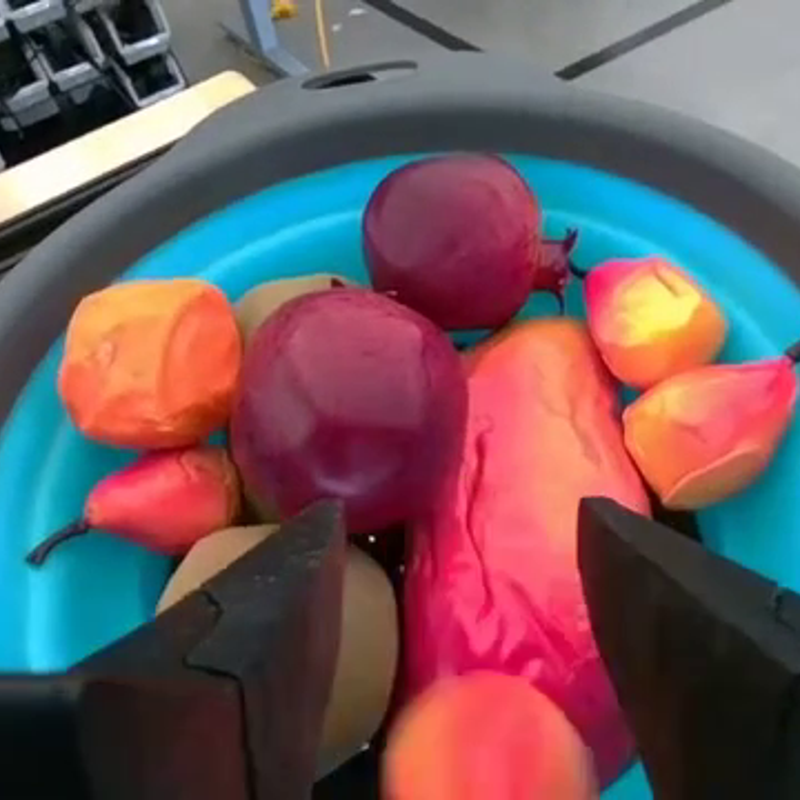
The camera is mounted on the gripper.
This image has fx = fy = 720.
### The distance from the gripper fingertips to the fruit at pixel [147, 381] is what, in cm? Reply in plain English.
The distance from the fingertips to the fruit at pixel [147, 381] is 7.9 cm.

